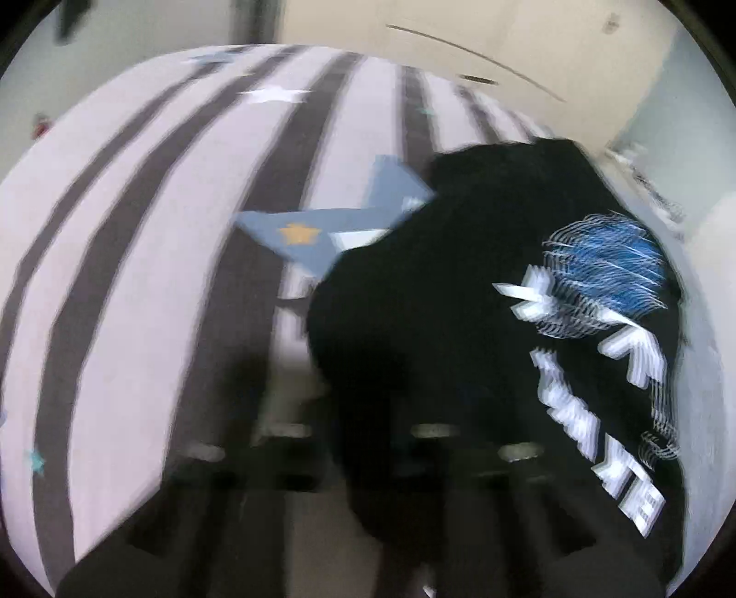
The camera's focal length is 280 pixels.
Let me know the depth of pixel <504, 98>. Reply in plain English.
Measured from the camera, pixel <504, 98> is 80.7 centimeters away.

Distance of pixel <269, 385> relative to pixel <504, 98>? Reply in plain English.
A string stretched from pixel <504, 98> to pixel <269, 385> would measure 124.3 centimeters.

Say the depth of pixel <257, 392>. Reply in plain English.
The range from the camera to pixel <257, 392> is 10.6 centimeters.

Quick one: depth of pixel <218, 367>? Reply in plain English.
The z-distance from the camera to pixel <218, 367> is 10.6 centimeters.

